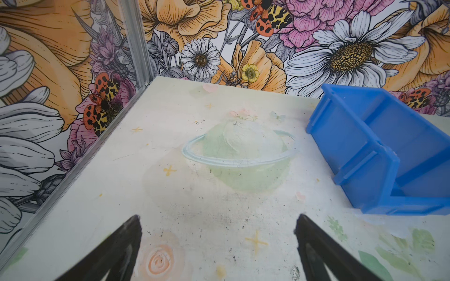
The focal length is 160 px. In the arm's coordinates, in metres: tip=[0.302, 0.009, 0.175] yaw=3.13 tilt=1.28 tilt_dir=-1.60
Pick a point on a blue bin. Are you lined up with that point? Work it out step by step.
Blue bin: at (385, 150)
Where the gripper would land if lowered vertically: (207, 274)
Gap right in the image ~ 0.246 m
Gap up in the image ~ 0.117 m
Image right, in the arm's axes = (cos(yaw), sin(yaw)) = (cos(3.13), sin(3.13)) = (-1.000, 0.012)
Image up, in the arm's axes = (-sin(yaw), cos(yaw)) = (-0.012, -1.000)
Move = gap right * image right + gap up * image up = 0.246 * (-1.000, 0.012) + 0.117 * (-0.012, -1.000) = (-0.247, -0.114) m
Target = tip + move = (0.302, 0.009) + (-0.247, -0.114) = (0.055, -0.105) m
Distance to move = sqrt((-0.247)**2 + (-0.114)**2) = 0.272 m
Lined up (within 0.02 m)? 0.272 >= 0.02, so no
